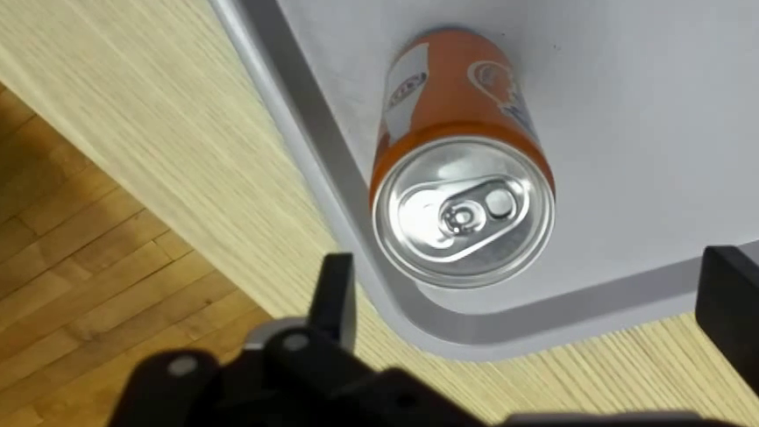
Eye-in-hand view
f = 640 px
Quick one: depth of the orange can at (462, 159)? No need to be exact.

~18 centimeters

Would you mind estimating how wide the orange can at (462, 159) is? No need to be exact.

~5 centimeters

Can you measure the orange can at (462, 159) to the grey tray at (717, 96)? No need to be exact.

~16 centimeters

